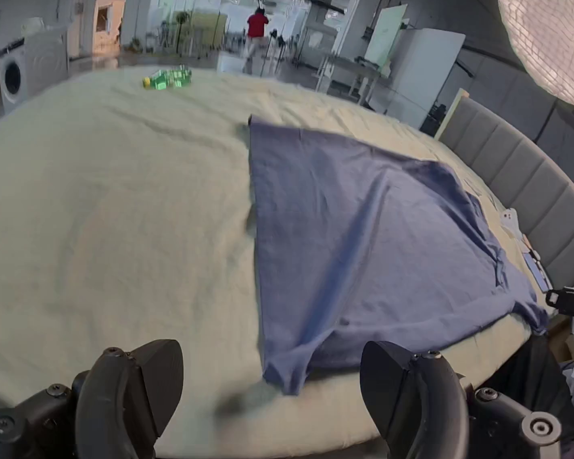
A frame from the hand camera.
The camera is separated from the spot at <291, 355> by 15.0 centimeters.
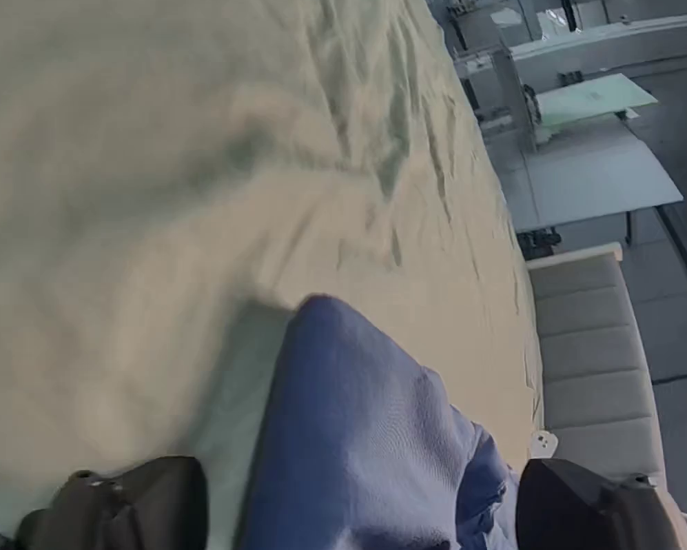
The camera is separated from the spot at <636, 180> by 260.0 centimeters.
